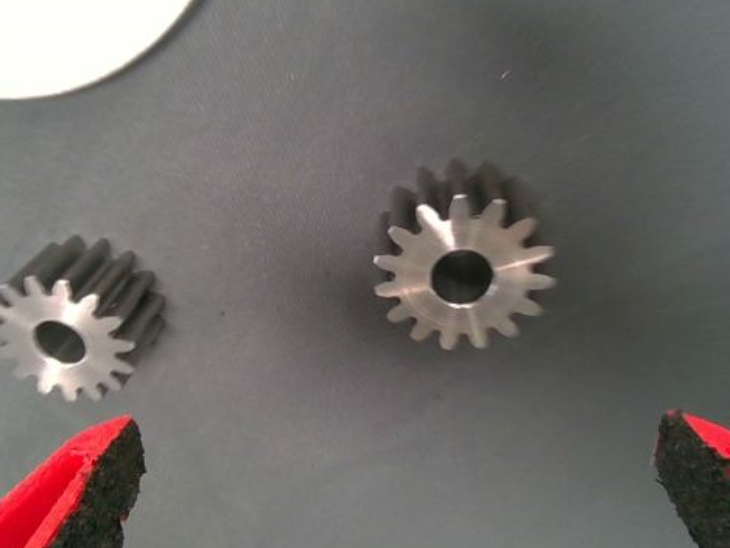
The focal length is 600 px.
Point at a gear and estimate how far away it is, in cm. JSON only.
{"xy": [75, 321], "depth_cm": 16.0}
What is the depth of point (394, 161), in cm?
15.4
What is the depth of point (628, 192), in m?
0.15
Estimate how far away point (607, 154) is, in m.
0.15
